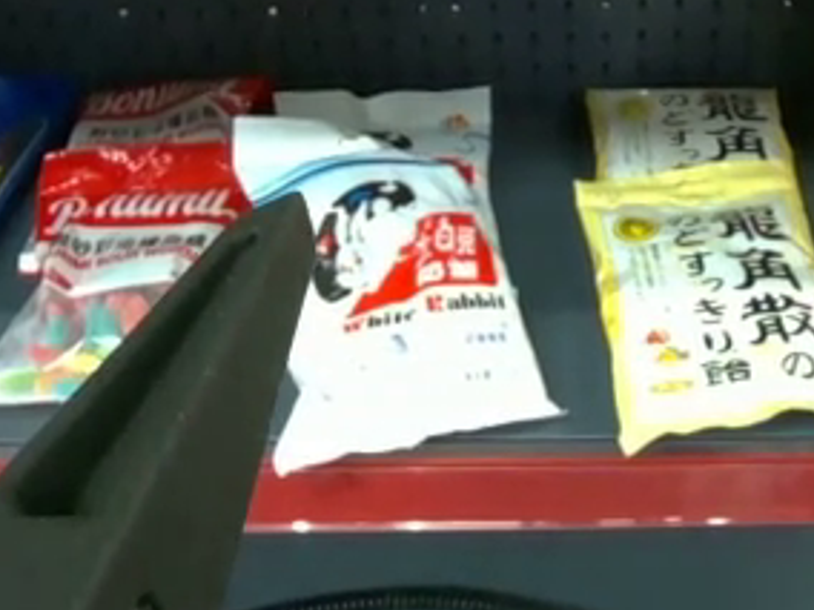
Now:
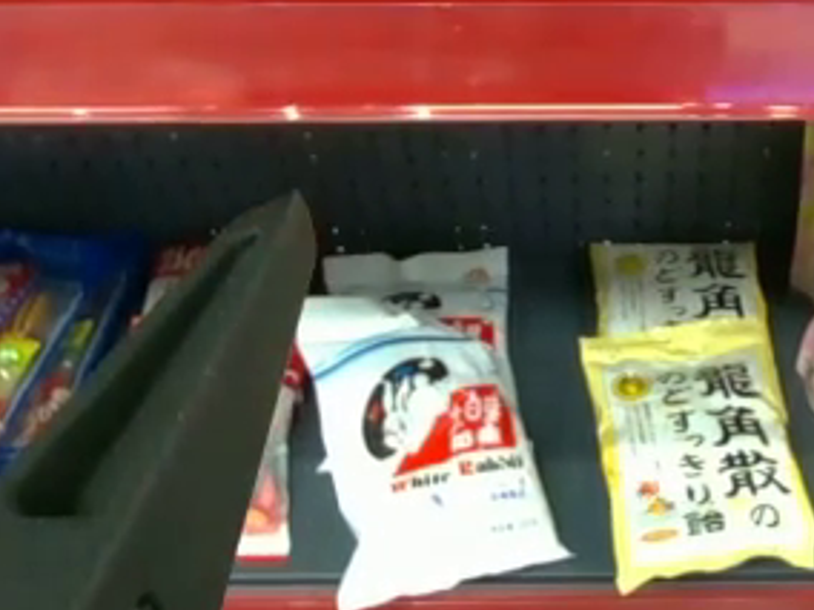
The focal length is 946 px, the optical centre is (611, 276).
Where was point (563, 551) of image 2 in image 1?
[553, 407]
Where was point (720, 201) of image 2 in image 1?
[736, 46]
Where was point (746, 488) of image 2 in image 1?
[776, 335]
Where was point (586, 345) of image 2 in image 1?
[581, 189]
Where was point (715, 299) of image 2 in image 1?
[732, 141]
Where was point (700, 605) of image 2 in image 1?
[719, 473]
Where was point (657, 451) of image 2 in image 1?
[668, 295]
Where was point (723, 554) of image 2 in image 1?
[750, 407]
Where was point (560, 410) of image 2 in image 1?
[551, 266]
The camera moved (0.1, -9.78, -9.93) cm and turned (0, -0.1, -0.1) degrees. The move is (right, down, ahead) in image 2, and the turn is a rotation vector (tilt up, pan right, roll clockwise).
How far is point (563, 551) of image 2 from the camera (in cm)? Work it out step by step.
Match in image 1: (553, 407)
Lens distortion: small
Corrected for the turn = (553, 407) rotated by (0, 0.1, 0.1) degrees = (554, 407)
Parallax in y = 407 - 551 = -144 px
Pixels from centre = 407 - 276 = 131 px
Depth = (focal length * move down - pixels from centre * move ahead) / parallax = (946 * (-9.78) - 131 * (-9.93)) / (-144) = (-9251.88 - (-1300.83)) / (-144) = -7951.05 / (-144) = 55.2 cm
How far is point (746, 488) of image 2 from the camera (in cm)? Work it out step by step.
Match in image 1: (776, 335)
Lens distortion: small
Corrected for the turn = (776, 335) rotated by (0, 0.1, 0.1) degrees = (778, 335)
Parallax in y = 335 - 488 = -153 px
Pixels from centre = 335 - 276 = 59 px
Depth = (focal length * move down - pixels from centre * move ahead) / parallax = (946 * (-9.78) - 59 * (-9.93)) / (-153) = (-9251.88 - (-585.87)) / (-153) = -8666.01 / (-153) = 56.6 cm
